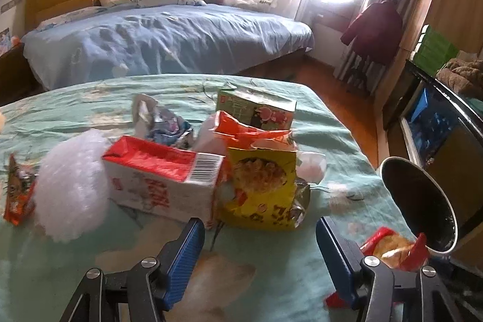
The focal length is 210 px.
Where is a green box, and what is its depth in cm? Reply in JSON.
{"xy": [254, 107], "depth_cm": 21.6}
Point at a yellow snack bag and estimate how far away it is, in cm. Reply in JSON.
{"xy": [262, 189], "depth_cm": 13.6}
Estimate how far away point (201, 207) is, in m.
0.132
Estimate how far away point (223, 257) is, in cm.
13.9
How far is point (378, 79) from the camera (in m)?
1.986
